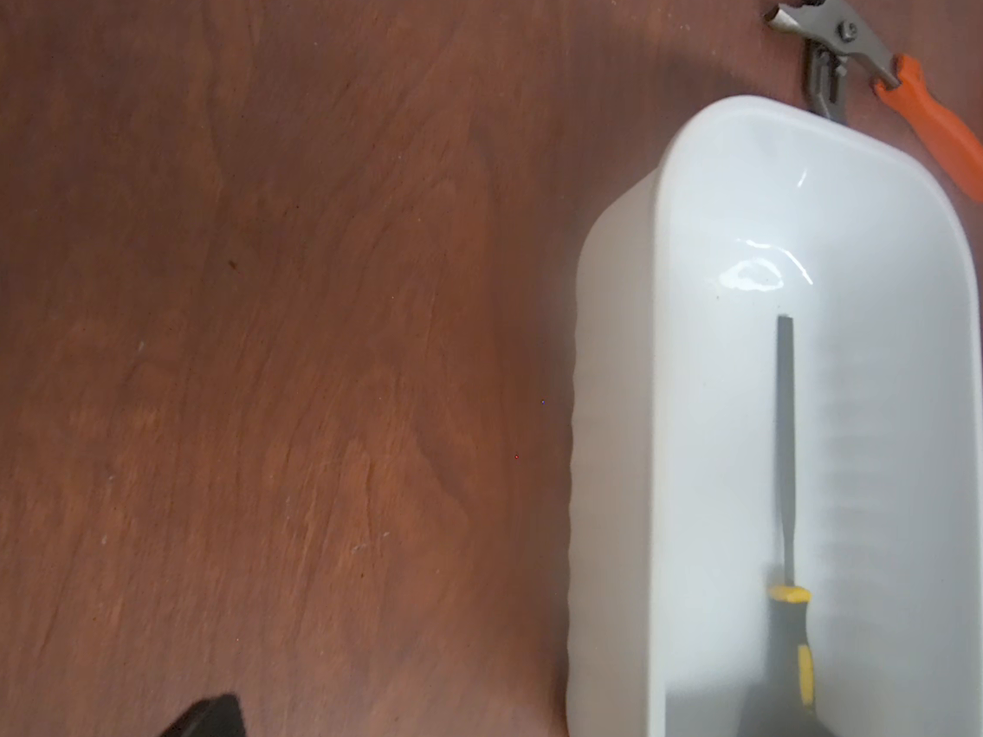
What is the current distance between the fingertips and the white storage box near (782, 214)?
about 9.5 inches
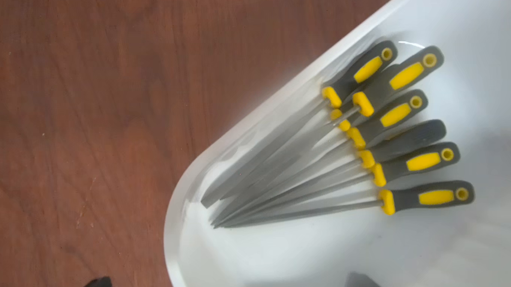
What is the current distance between the fingertips and the white storage box near (428, 249)?
about 7.1 inches
